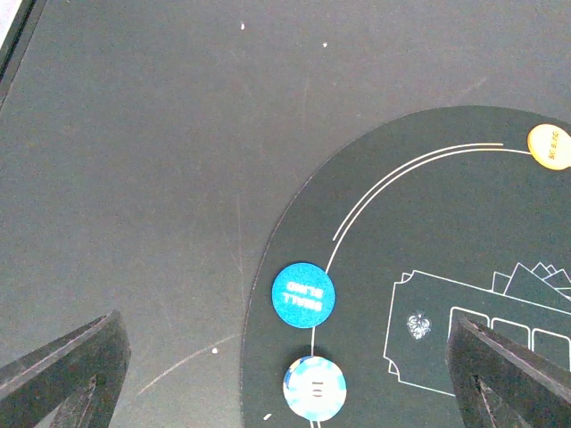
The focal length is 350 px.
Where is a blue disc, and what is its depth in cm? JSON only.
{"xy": [302, 290], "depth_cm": 26.6}
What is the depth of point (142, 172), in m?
0.287
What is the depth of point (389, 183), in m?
0.310
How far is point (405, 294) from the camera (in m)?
0.279
